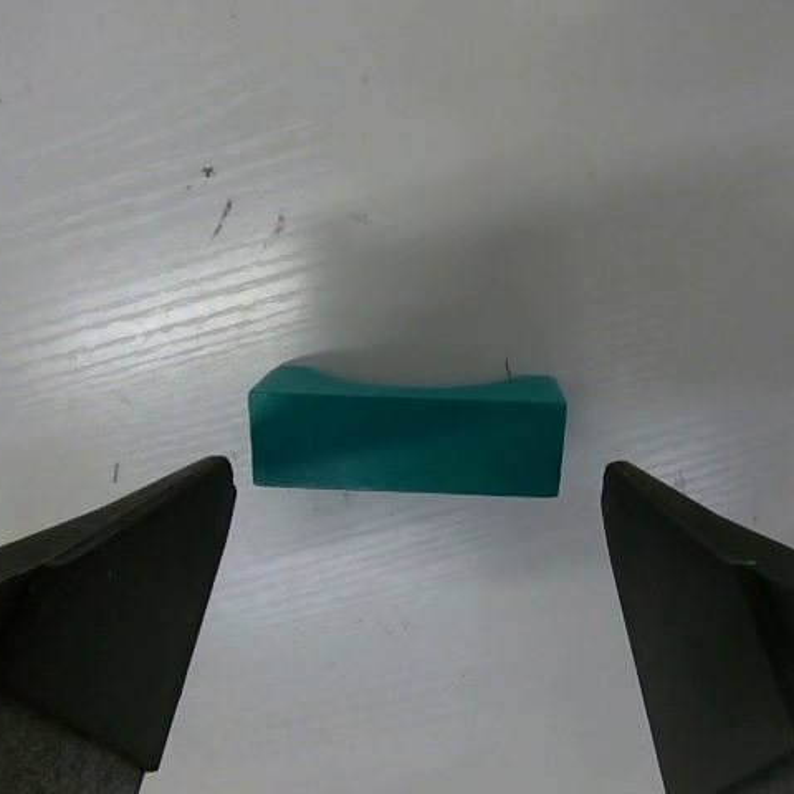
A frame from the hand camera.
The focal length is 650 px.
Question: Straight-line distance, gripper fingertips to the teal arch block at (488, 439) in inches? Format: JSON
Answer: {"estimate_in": 0.8}

